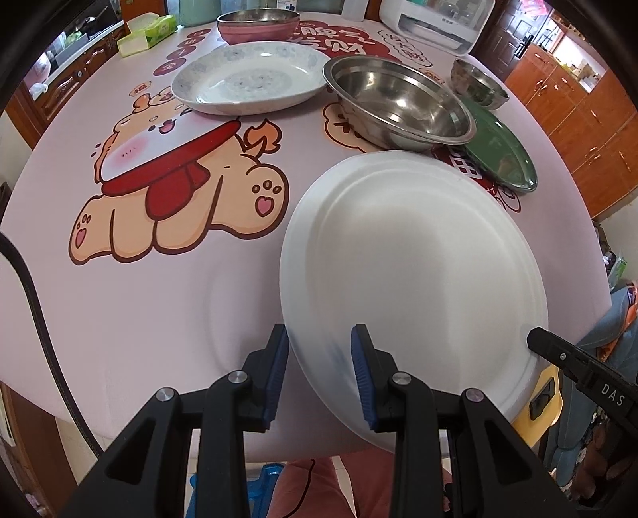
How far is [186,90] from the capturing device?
0.184 metres

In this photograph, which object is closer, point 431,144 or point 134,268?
point 134,268

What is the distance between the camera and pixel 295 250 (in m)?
0.138

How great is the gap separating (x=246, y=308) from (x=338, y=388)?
7.2 cm

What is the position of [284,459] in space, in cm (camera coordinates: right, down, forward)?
(-2.0, 11.7, 11.8)

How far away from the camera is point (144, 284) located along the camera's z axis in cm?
13.8

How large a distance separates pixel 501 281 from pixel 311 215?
168 mm

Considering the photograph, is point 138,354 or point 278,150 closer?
point 138,354

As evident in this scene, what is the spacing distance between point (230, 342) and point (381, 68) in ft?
1.013

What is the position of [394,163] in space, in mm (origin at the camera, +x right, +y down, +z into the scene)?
(61, -84, 172)

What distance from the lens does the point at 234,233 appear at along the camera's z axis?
0.518ft

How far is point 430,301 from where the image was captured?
0.155 m

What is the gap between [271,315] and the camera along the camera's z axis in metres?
0.145

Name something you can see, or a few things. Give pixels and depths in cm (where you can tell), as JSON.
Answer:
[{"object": "large plain white plate", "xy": [410, 255], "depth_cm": 16.3}, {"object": "pink-sided bowl", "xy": [257, 26]}, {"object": "green plate", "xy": [498, 151], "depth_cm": 23.6}, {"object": "white appliance", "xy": [434, 24]}, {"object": "patterned white plate", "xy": [247, 80], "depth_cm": 21.0}, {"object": "round table", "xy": [159, 299], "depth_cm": 13.7}]

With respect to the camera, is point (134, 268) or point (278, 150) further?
point (278, 150)

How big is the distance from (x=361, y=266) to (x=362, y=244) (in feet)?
0.050

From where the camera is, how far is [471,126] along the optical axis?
0.545 feet

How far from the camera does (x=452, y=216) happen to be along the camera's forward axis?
0.580ft
